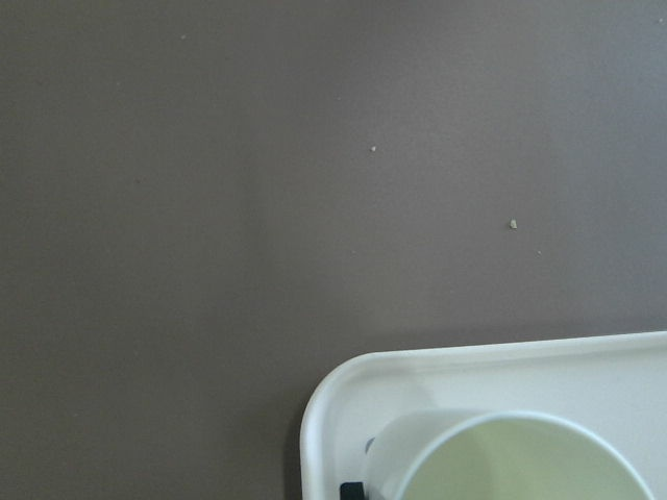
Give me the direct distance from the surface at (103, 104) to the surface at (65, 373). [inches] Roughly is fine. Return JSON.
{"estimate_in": 5}
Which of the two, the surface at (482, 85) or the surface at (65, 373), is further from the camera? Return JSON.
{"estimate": "surface at (482, 85)"}
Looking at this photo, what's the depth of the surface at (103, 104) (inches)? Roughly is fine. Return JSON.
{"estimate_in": 9}
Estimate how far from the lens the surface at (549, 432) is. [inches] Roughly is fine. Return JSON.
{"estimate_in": 8}
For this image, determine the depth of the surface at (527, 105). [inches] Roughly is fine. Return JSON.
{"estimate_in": 10}
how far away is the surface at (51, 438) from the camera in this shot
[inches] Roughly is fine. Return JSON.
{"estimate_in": 7}
